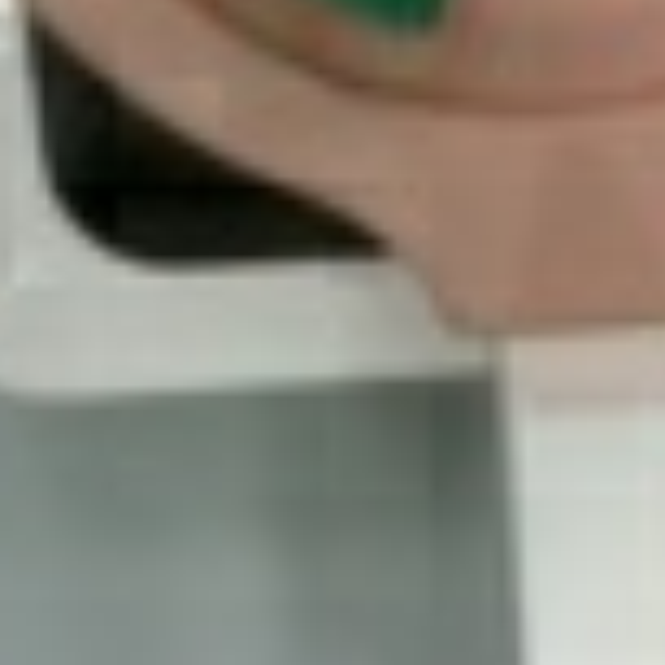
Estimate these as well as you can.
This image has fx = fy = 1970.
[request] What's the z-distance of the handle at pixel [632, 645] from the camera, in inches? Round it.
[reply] 7 inches
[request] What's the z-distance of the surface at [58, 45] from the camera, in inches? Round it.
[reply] 9 inches
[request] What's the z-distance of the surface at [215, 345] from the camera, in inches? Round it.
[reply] 9 inches
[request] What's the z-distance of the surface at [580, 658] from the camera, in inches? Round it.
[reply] 7 inches
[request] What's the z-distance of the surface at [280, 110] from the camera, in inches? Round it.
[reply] 8 inches
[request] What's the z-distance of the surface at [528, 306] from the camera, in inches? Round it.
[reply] 8 inches
